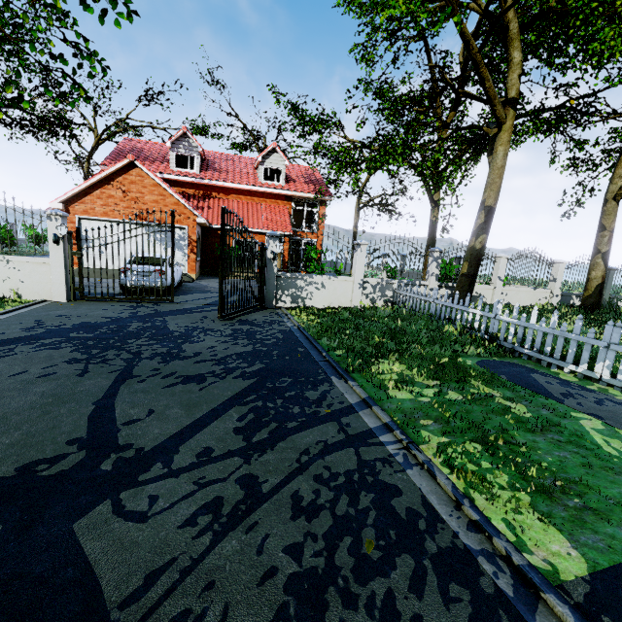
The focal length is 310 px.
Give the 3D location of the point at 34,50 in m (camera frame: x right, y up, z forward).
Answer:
(-4.16, 3.93, 4.68)

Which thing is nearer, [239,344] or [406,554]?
[406,554]

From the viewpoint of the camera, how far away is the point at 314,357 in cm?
617

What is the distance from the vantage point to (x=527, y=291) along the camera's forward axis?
556 inches

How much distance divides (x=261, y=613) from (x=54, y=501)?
1779mm

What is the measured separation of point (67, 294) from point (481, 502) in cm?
1118

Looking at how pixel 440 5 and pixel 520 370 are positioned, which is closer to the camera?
pixel 520 370

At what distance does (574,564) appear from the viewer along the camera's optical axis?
2178mm

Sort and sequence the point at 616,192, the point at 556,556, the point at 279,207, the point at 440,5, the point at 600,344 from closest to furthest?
the point at 556,556
the point at 600,344
the point at 616,192
the point at 440,5
the point at 279,207

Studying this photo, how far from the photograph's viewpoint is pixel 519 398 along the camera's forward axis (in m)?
4.70

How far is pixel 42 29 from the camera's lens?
7.97m

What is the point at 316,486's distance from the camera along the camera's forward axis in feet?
8.89

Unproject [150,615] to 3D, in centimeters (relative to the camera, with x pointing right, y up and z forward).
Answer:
(-87, -164, 168)

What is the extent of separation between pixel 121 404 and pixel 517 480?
4.36 m

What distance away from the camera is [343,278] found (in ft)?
38.2

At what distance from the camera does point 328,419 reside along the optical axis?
3850 millimetres

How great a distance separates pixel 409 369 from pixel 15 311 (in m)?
9.47

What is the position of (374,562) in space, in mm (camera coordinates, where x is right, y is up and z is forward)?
(425, -1677, 2076)

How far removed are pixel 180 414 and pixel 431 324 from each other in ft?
24.4

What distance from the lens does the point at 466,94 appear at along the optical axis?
11641 millimetres

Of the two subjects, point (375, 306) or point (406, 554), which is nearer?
point (406, 554)

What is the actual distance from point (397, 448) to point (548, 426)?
2.12 m

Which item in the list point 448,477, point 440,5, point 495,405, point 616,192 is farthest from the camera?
point 440,5
